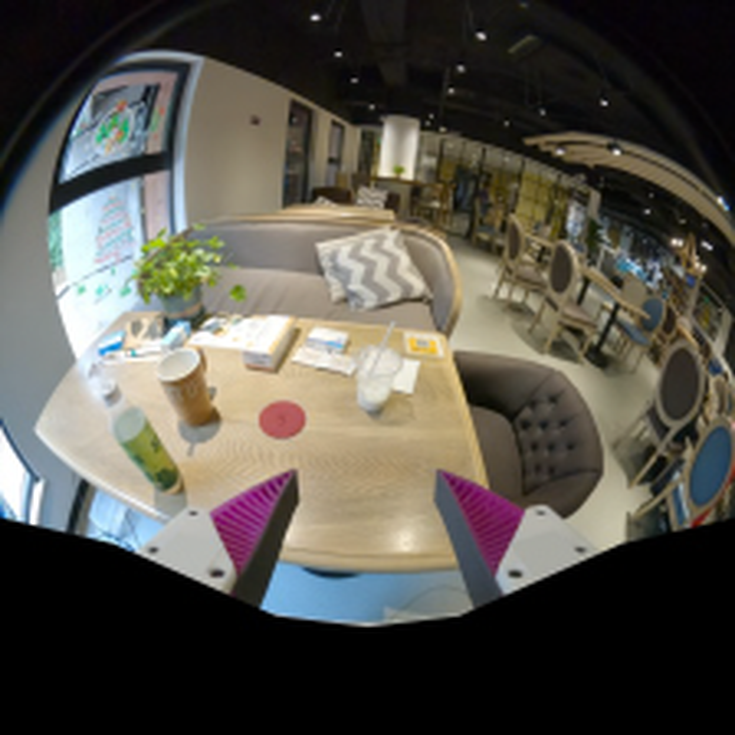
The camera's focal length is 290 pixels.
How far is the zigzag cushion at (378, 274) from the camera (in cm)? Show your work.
Physical span ≈ 34.6 cm
Edge pixels: (344, 289), (408, 262)
Span in the image = √((408 - 344)² + (289 - 262)²) = 69 px
Depth = focal length · physical span / span in the image = 290 · 34.6 / 69 = 145.4 cm
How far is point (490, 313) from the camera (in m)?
2.721
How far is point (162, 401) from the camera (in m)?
0.496
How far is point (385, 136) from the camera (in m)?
3.782
